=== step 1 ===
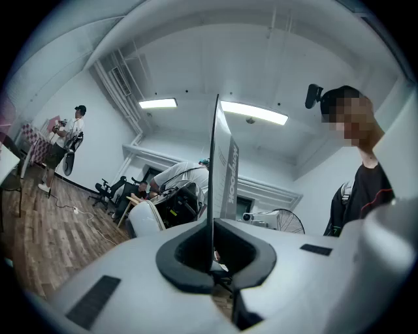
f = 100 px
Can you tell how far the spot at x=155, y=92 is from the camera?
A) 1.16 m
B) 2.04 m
B
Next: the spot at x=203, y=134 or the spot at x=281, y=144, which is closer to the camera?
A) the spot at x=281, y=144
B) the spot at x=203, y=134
A
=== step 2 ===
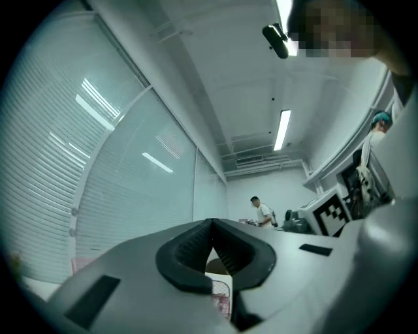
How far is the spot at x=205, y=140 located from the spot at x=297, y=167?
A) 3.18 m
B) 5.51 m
A
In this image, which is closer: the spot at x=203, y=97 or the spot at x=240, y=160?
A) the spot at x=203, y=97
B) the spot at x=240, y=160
A
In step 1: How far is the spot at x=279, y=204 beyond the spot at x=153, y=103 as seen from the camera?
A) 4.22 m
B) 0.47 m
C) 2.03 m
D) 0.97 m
B
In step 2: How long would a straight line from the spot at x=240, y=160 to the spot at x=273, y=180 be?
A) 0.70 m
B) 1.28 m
B
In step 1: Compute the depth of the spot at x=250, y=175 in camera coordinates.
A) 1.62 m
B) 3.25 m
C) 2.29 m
C
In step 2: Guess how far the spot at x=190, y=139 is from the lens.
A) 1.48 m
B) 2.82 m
A
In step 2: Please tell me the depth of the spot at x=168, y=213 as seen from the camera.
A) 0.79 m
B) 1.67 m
A
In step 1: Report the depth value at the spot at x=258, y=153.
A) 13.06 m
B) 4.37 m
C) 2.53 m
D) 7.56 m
C
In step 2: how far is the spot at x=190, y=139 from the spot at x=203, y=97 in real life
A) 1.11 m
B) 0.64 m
A
